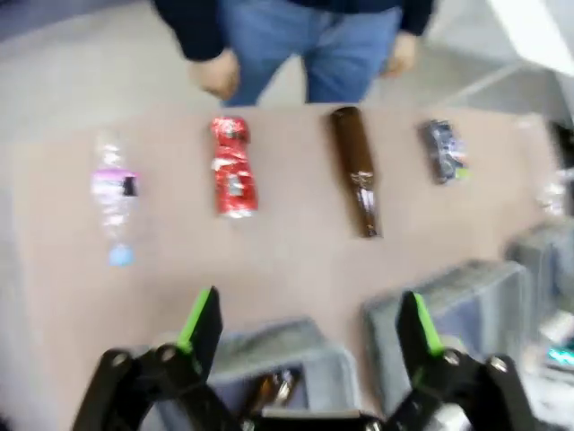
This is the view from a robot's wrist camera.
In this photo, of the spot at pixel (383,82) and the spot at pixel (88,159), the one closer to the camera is the spot at pixel (88,159).
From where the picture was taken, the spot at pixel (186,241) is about 0.417 m away.
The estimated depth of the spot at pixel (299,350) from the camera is 0.342 m.
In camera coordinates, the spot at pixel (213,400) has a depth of 0.078 m.
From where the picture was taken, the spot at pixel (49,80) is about 1.137 m away.
